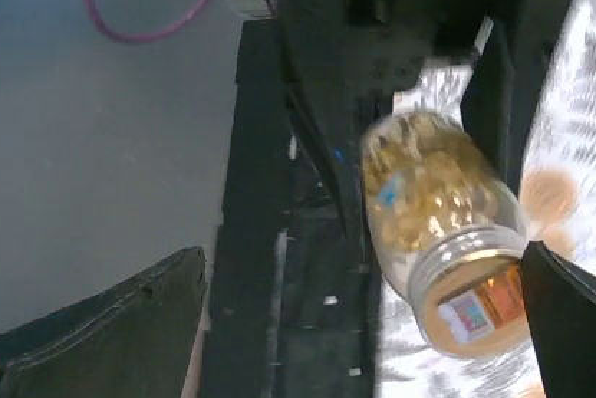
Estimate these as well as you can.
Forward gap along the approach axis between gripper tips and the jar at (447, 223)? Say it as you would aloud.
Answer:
Twenty millimetres.
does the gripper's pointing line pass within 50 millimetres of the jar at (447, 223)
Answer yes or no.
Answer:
Yes.
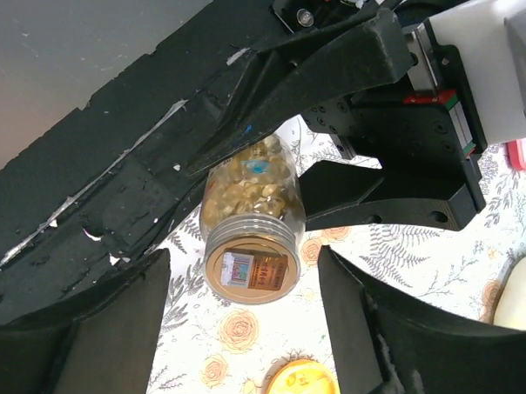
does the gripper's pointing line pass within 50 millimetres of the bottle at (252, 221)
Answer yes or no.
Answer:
Yes.
